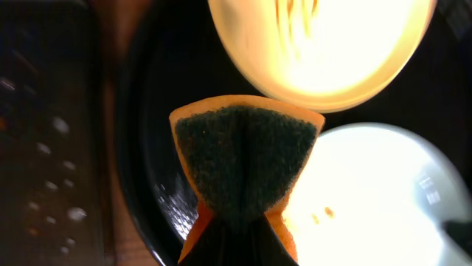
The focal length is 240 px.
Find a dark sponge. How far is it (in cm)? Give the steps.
Location: (246, 143)
Endpoints: (193, 180), (315, 136)
Size in the image = √((315 − 193)² + (180 − 136)²) = 130 px
Physical size ≈ 4.3 cm
Depth = focal length × physical size ÷ size in the image = 240 × 4.3 ÷ 130 = 7.9 cm
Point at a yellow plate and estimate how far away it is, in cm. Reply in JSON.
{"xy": [320, 51], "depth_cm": 20.0}
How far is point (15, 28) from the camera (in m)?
0.169
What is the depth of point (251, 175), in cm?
7.9
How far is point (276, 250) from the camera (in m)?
0.060
